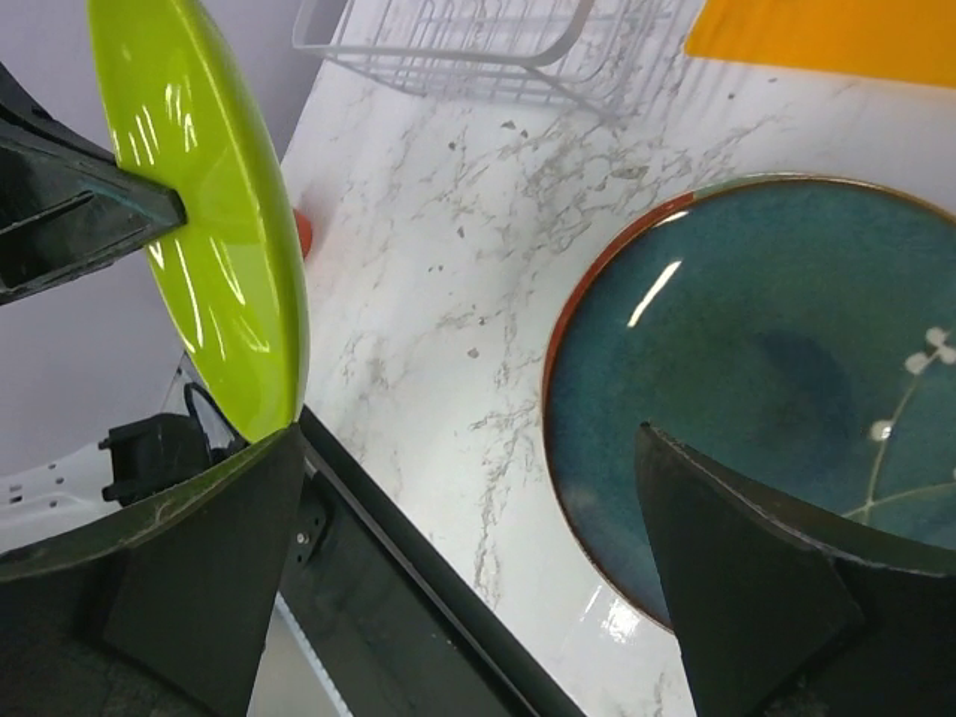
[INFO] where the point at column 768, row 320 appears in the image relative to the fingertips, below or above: above
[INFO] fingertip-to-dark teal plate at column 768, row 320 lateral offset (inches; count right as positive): +6
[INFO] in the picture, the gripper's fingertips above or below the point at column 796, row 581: above
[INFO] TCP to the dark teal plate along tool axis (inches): 4
